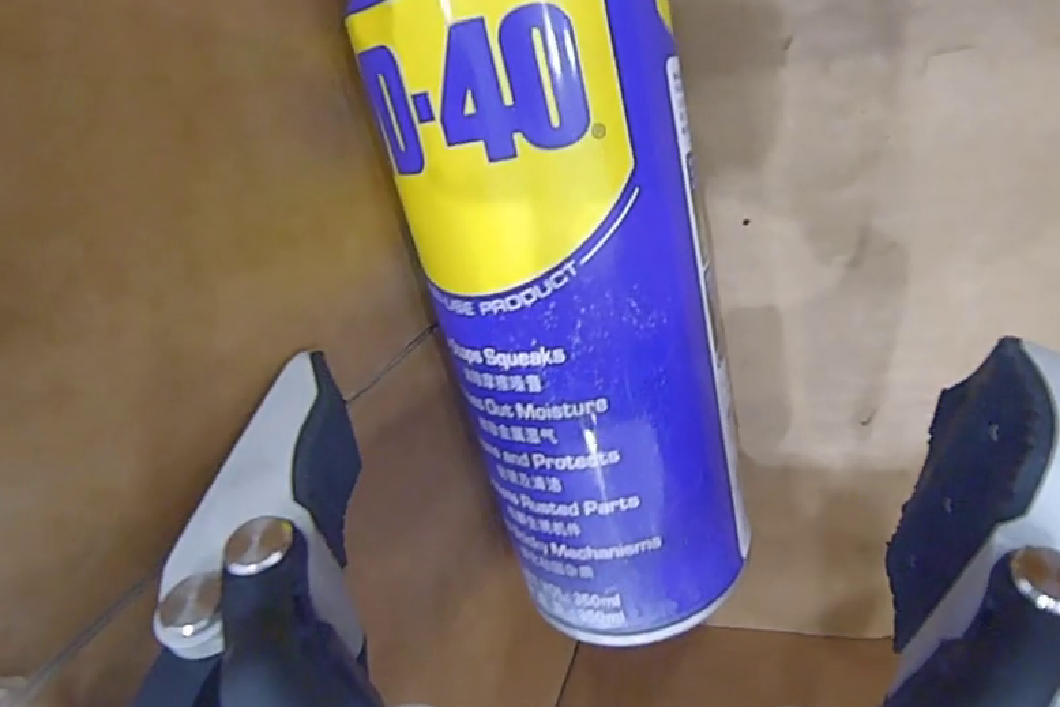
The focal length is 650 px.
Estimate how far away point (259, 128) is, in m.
0.11
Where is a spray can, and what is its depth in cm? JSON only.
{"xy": [508, 10], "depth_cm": 10.7}
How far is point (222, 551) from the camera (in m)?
0.08
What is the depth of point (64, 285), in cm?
8.5
